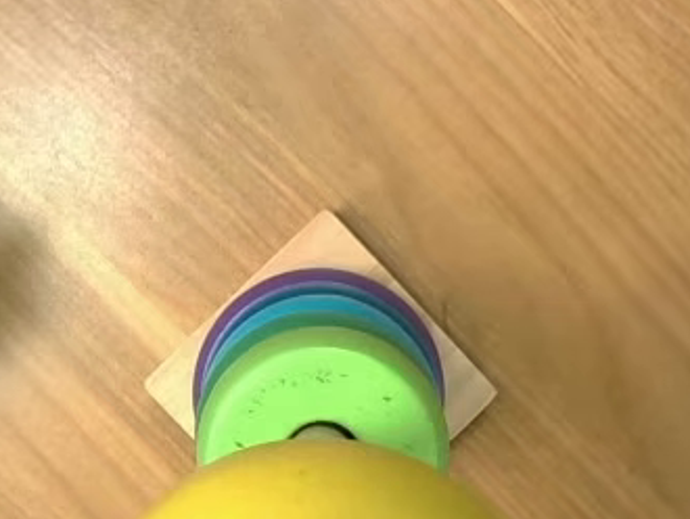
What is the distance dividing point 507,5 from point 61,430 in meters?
0.213

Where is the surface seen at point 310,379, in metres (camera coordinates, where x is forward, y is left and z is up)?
(0.163, 0.007, -0.024)

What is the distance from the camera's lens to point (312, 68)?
28.2 cm

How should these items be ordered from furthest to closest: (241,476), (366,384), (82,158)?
1. (82,158)
2. (366,384)
3. (241,476)

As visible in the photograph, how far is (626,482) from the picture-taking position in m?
0.285

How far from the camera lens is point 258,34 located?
28.1 centimetres

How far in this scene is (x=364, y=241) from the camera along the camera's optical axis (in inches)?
11.12

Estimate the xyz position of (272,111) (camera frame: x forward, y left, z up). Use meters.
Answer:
(0.282, 0.025, 0.050)

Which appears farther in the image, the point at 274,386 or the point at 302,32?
the point at 302,32

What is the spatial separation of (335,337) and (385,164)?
12.5 cm

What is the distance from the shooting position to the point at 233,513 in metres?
0.076

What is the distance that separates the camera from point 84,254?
0.921ft

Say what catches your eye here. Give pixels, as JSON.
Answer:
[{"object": "peg", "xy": [323, 432]}]

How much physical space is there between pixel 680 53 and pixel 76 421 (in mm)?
244

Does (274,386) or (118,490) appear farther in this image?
(118,490)

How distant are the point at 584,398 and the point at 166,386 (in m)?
0.146

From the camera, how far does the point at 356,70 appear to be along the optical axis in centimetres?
28.2

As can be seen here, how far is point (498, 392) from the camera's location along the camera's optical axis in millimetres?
284
